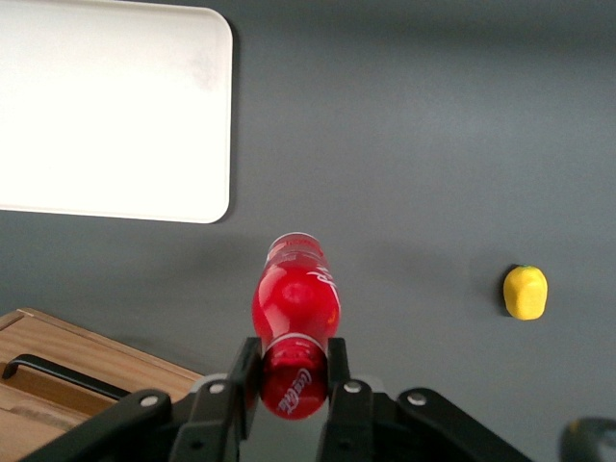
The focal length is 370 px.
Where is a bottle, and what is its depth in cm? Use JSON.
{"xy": [295, 303], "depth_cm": 18.1}
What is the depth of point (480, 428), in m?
0.089
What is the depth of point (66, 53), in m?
0.461
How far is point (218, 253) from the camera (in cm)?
52.4
